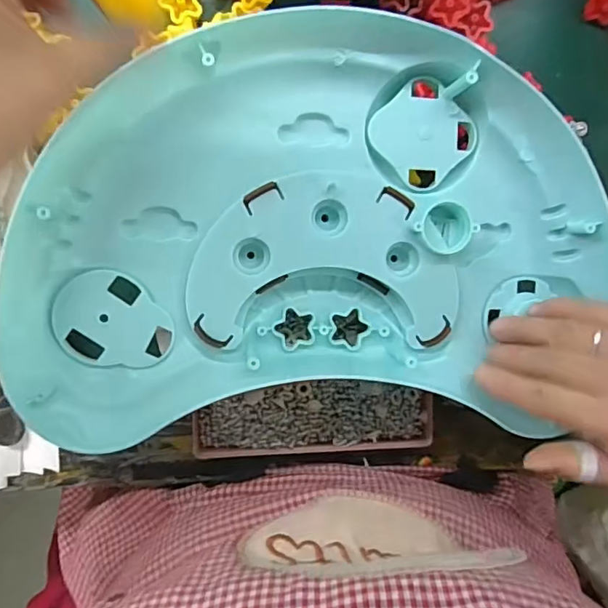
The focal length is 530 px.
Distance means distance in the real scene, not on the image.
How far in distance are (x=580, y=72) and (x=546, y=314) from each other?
0.20m

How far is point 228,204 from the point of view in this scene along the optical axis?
302 mm

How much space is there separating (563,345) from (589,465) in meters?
0.06

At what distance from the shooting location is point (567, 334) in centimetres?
28.3

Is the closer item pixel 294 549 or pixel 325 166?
pixel 294 549

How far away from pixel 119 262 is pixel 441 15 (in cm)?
24.9

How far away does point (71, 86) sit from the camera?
178mm

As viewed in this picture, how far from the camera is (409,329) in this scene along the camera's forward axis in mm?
323

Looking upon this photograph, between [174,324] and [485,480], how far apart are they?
24.8 cm

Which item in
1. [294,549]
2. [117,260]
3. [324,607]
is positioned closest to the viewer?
[324,607]

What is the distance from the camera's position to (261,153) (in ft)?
0.99

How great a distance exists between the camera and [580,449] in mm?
270

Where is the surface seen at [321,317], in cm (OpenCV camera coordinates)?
(1.1, 0.8, 32.8)

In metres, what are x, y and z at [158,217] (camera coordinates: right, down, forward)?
(-0.082, -0.050, 0.299)

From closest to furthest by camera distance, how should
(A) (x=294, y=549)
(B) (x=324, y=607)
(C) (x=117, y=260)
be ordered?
(B) (x=324, y=607), (A) (x=294, y=549), (C) (x=117, y=260)

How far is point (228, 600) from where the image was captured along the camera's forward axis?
0.21m

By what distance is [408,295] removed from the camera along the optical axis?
32.0 centimetres

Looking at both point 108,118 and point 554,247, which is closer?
point 108,118

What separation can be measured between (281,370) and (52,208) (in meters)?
0.15

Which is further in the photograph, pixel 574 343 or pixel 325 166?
pixel 325 166

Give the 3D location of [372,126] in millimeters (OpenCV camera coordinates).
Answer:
(41, -105, 306)

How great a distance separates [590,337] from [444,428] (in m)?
0.14

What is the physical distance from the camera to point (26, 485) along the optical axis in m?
0.35
